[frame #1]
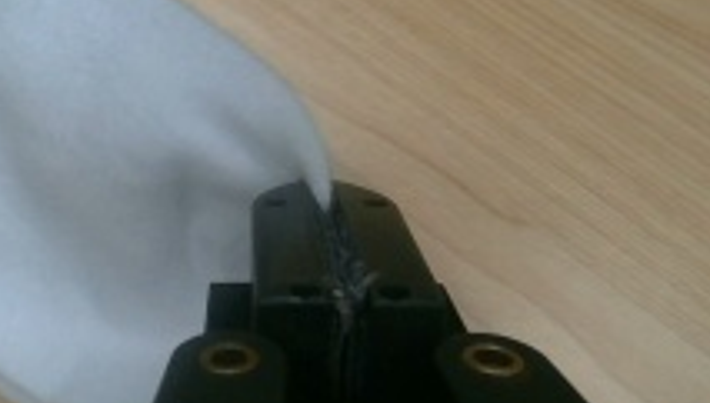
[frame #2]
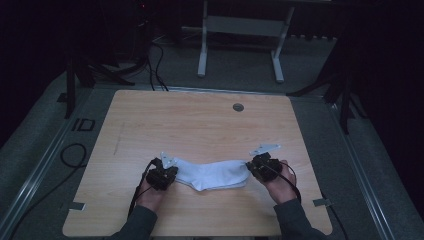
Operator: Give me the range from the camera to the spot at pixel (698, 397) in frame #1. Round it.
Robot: roughly 19 centimetres
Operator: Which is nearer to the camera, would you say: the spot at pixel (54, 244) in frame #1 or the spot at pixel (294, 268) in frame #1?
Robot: the spot at pixel (294, 268) in frame #1
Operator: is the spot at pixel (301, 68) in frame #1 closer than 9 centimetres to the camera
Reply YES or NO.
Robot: NO
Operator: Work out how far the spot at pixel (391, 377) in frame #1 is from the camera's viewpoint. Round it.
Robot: roughly 8 centimetres
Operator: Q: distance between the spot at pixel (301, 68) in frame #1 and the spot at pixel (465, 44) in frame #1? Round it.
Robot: roughly 5 centimetres
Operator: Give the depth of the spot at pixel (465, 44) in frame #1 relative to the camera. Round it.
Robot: roughly 21 centimetres
